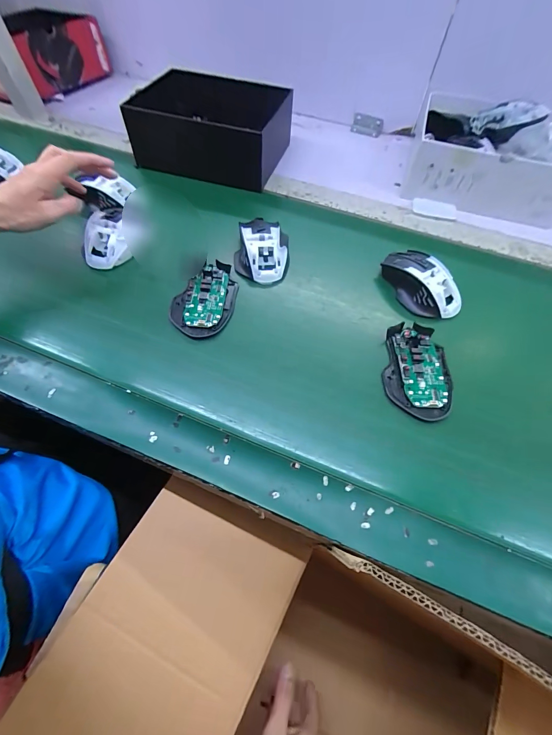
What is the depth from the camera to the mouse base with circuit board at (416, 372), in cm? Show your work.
Opposite edges: (416, 323), (416, 419)
Actual size parallel to the image plane ~ 10.7 cm
Size in pixels = 419 - 323 = 96 px
Focal length ~ 320 px
Depth = focal length * actual size / size in pixels = 320 * 10.7 / 96 = 35.7 cm
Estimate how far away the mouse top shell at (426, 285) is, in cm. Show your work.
Opposite edges: (383, 279), (454, 280)
Actual size parallel to the image plane ~ 9.1 cm
Size in pixels = sqrt((454 - 383)**2 + (280 - 279)**2) = 71 px
Depth = focal length * actual size / size in pixels = 320 * 9.1 / 71 = 41.0 cm
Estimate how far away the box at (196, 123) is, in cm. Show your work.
Opposite edges: (121, 114), (290, 142)
Actual size parallel to the image plane ~ 30.3 cm
Size in pixels = sqrt((290 - 121)**2 + (142 - 114)**2) = 171 px
Depth = focal length * actual size / size in pixels = 320 * 30.3 / 171 = 56.7 cm
